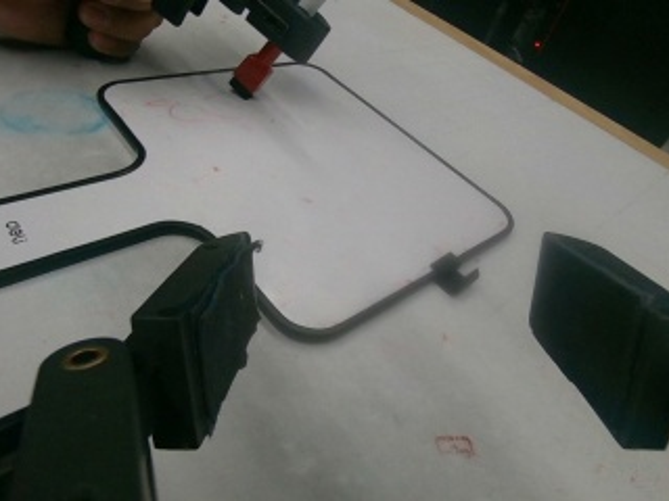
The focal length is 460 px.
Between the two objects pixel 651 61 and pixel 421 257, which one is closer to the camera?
pixel 421 257

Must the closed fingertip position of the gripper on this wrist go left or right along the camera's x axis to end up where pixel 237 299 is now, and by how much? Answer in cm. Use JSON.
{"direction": "left", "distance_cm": 3.3}

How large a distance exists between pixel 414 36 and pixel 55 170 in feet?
1.206

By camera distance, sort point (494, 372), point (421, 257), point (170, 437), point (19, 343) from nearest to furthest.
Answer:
point (170, 437) → point (19, 343) → point (494, 372) → point (421, 257)

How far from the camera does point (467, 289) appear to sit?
0.703ft

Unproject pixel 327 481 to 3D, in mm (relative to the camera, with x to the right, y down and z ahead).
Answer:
(-2, 71, 140)

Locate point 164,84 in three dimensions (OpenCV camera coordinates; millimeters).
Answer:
(-102, -100, 278)

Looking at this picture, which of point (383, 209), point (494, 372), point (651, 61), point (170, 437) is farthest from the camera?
point (651, 61)

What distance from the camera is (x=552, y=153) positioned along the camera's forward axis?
339mm

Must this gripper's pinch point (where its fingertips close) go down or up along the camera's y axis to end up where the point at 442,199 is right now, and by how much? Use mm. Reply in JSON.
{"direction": "up", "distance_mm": 36}

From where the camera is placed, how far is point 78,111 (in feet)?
0.808

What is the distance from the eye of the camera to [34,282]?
169mm

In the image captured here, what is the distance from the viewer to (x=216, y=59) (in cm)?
32.4

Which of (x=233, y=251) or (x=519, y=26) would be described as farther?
(x=519, y=26)

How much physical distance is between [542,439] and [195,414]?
14.4 centimetres

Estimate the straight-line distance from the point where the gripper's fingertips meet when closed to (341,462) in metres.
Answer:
0.071

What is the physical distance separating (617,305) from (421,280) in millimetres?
133

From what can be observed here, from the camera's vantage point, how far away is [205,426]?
7.5 centimetres

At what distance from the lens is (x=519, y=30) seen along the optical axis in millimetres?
1741

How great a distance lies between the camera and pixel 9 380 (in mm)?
143

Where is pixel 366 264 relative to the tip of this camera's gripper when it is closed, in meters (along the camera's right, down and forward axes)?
(0.000, 0.000, 0.095)

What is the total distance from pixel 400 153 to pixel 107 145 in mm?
162

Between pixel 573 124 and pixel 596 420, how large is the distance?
0.973 feet

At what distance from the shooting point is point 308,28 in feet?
0.812

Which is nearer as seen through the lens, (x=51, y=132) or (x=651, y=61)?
(x=51, y=132)

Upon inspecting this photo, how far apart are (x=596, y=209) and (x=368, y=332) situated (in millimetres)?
205

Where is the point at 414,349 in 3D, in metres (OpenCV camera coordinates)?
(0.033, 0.040, 0.183)
